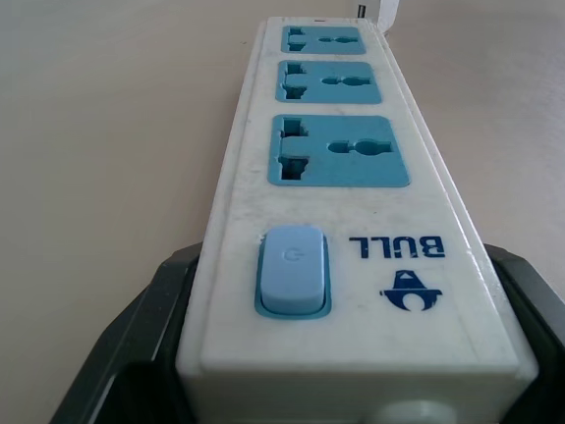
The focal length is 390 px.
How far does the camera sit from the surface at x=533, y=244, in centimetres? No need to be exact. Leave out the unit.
13
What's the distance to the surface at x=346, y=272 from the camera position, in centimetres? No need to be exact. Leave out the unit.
7
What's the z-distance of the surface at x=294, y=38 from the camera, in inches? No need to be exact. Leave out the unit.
6
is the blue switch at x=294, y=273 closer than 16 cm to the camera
yes
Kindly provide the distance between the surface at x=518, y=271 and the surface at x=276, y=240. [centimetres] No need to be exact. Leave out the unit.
5
